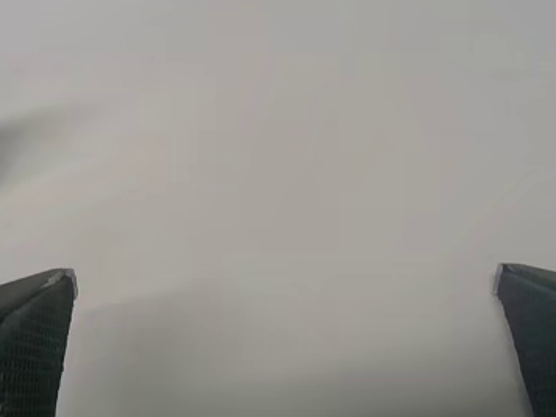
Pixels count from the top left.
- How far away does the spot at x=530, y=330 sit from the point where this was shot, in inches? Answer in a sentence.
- It's 3.5 inches away.
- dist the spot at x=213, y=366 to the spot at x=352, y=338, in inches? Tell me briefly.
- 0.9 inches or so.
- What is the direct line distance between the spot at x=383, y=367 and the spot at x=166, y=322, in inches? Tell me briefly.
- Roughly 1.5 inches.
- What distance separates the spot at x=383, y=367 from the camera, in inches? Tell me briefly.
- Approximately 3.9 inches.
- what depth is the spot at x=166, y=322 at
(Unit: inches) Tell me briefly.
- Around 4.1 inches.
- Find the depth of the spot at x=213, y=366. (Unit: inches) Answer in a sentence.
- It's about 3.9 inches away.
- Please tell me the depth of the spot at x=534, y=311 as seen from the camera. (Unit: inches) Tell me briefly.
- Close to 3.5 inches.
